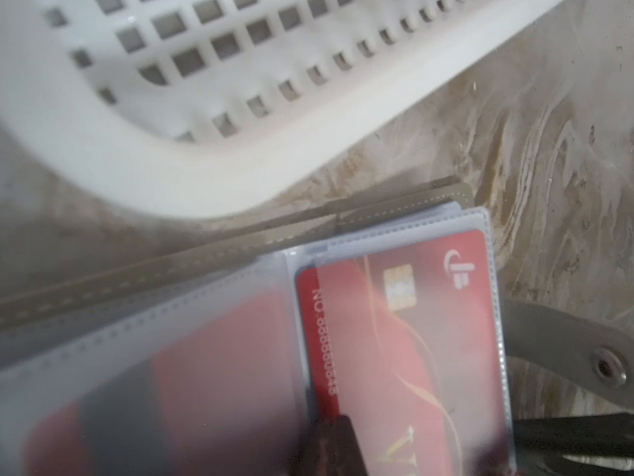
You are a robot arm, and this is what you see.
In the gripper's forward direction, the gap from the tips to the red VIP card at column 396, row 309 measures 1.6 cm.
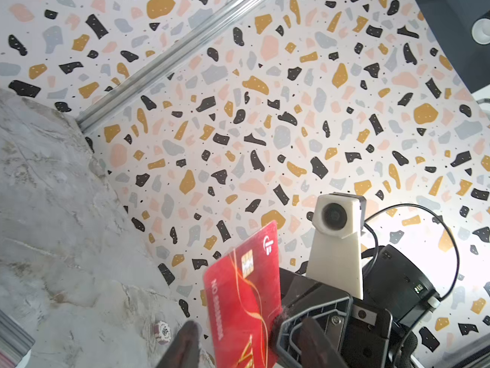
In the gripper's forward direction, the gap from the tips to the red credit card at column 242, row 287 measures 2.3 cm.
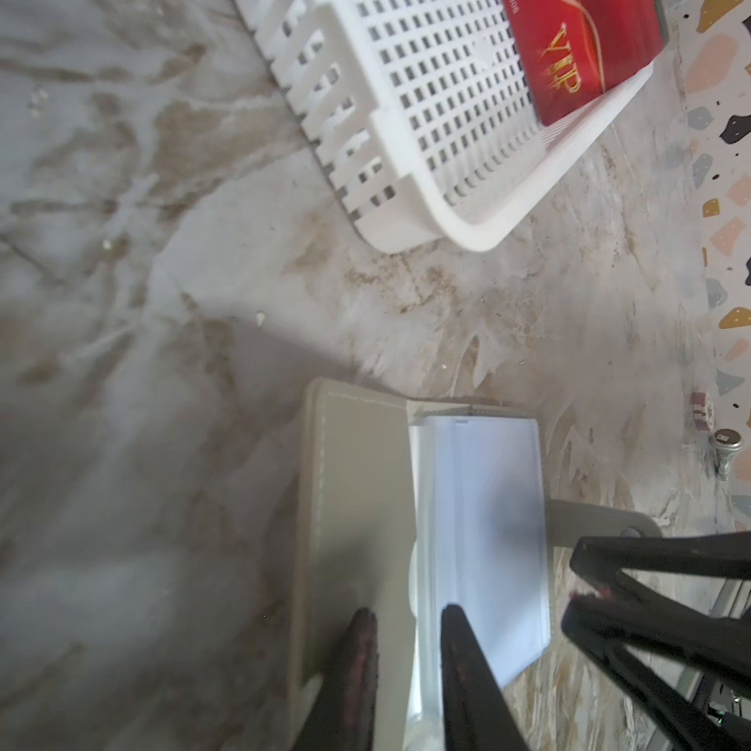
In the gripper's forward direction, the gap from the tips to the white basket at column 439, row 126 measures 12.9 cm.
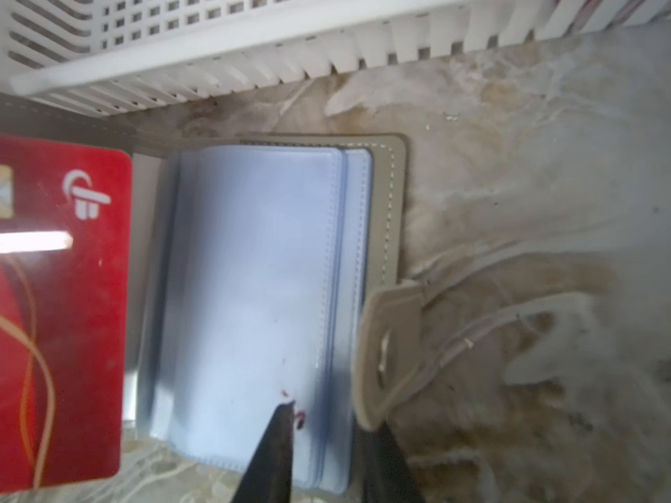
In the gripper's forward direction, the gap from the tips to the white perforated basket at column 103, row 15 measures 11.9 cm.
